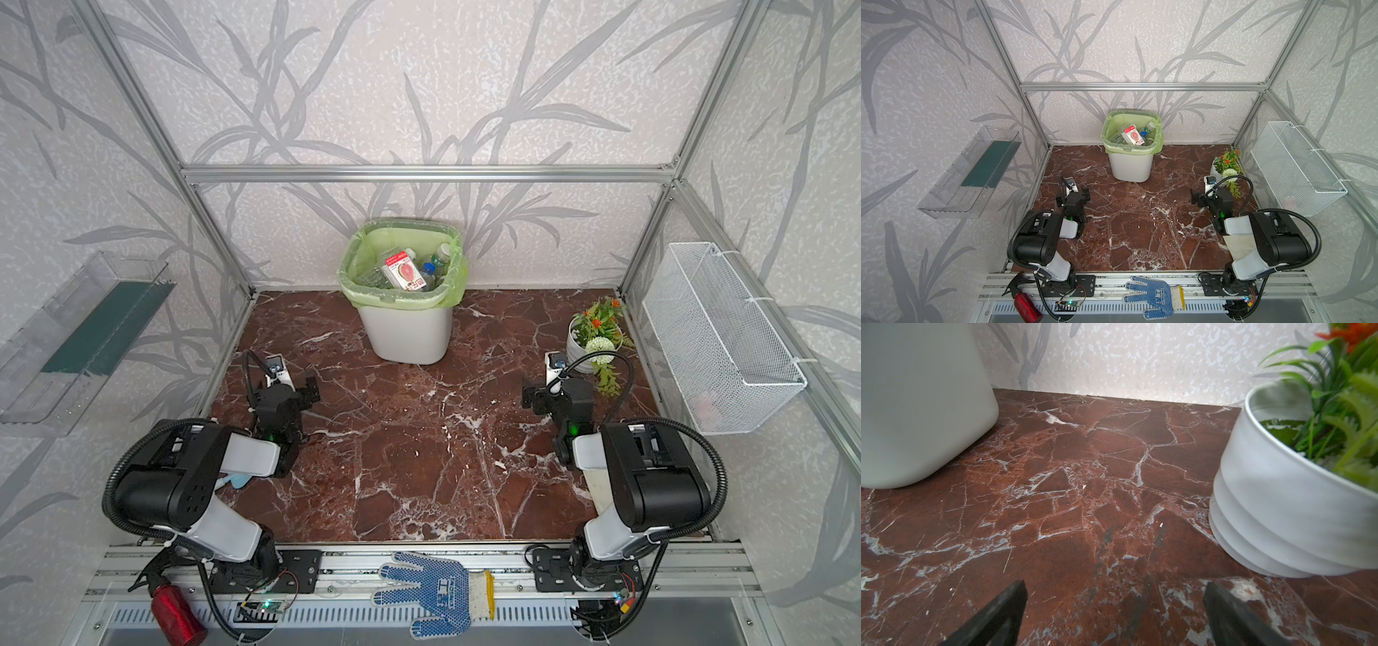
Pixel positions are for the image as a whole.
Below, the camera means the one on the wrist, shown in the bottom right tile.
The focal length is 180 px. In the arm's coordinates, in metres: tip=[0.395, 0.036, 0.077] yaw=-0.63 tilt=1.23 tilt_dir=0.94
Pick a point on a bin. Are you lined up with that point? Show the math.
Bin: pixel (916, 407)
Going straight down, the gripper lands at: (1110, 617)
Error right in the picture ≈ -0.205 m
Error up in the picture ≈ 0.162 m
Picture right, in the arm's axes = (cos(yaw), sin(yaw)) = (cos(-0.63), sin(-0.63)) = (0.808, -0.589)
Picture up, in the arm's axes = (-sin(yaw), cos(yaw)) = (0.589, 0.808)
Move = error right * picture right + error up * picture up = -0.205 * (0.808, -0.589) + 0.162 * (0.589, 0.808) = (-0.070, 0.252) m
New position = tip + move = (0.395, 0.036) + (-0.070, 0.252) = (0.325, 0.288) m
Distance to move = sqrt((-0.070)^2 + 0.252^2) = 0.262 m
Lined up (within 0.02 m)? 0.262 >= 0.02, so no
